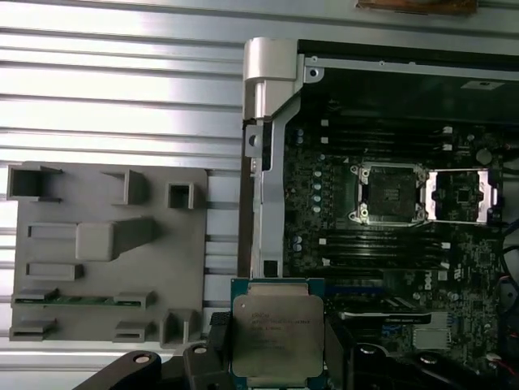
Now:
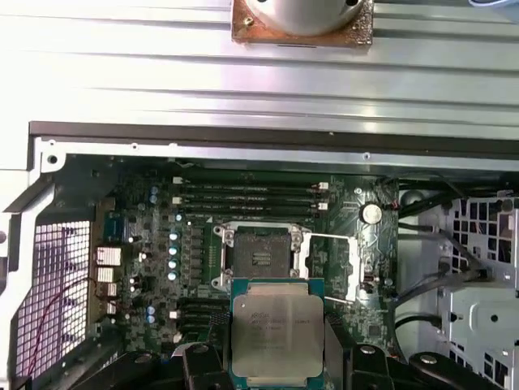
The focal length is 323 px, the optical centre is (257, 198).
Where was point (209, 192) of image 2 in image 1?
[347, 136]
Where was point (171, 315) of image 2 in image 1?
[320, 242]
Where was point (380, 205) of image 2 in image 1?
[489, 150]
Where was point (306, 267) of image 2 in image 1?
[432, 200]
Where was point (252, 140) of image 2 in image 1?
[474, 61]
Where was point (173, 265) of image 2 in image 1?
[318, 199]
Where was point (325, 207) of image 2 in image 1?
[449, 148]
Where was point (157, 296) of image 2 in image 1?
[300, 228]
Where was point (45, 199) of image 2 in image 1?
[293, 110]
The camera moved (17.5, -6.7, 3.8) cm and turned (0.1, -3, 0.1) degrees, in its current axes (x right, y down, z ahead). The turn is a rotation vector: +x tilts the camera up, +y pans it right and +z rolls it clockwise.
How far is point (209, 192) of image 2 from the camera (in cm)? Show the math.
Same point in image 1: (347, 136)
Lens distortion: small
With the camera's turn undone = (347, 136) rotated by (-0.1, 3, -0.1) degrees = (365, 135)
Disparity in x = 365 - 209 = 156 px
Pixels from centre = 365 - 257 = 108 px
Depth = (focal length * move right - pixels from centre * move ahead) / disparity = (323 * 17.5 - 108 * 3.8) / 156 = (5652.5 - 410.4) / 156 = 5242.1 / 156 = 33.6 cm
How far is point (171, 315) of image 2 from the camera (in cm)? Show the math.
Same point in image 1: (320, 242)
Lens distortion: small
With the camera's turn undone = (320, 242) rotated by (-0.1, 3, -0.1) degrees = (338, 243)
Disparity in x = 338 - 171 = 167 px
Pixels from centre = 338 - 257 = 81 px
Depth = (focal length * move right - pixels from centre * move ahead) / disparity = (323 * 17.5 - 81 * 3.8) / 167 = (5652.5 - 307.8) / 167 = 5344.7 / 167 = 32.0 cm
